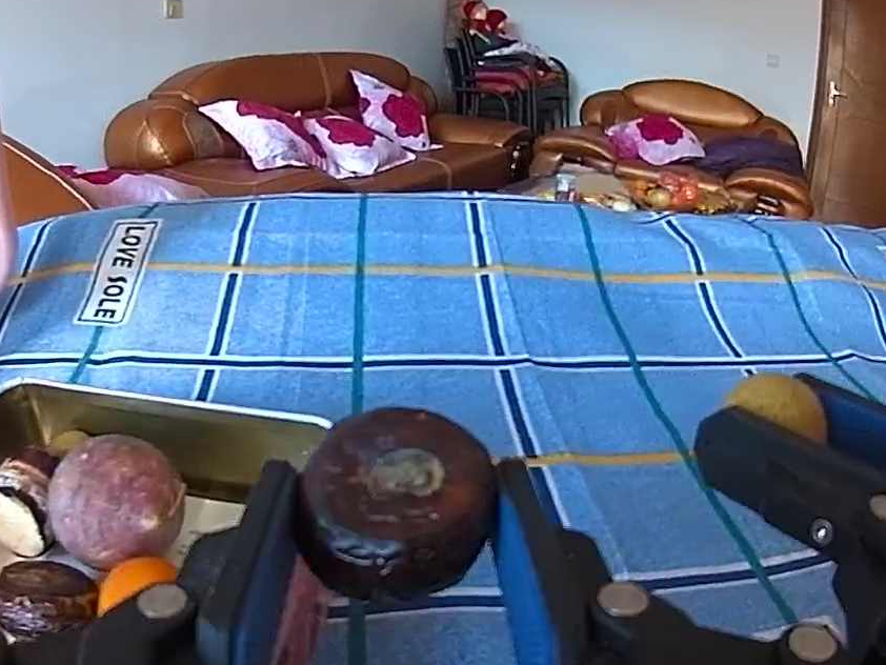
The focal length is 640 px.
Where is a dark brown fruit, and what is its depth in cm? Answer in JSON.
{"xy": [397, 491], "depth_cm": 10.6}
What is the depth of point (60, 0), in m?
2.002
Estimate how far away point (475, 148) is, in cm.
321.3
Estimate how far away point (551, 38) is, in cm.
404.1
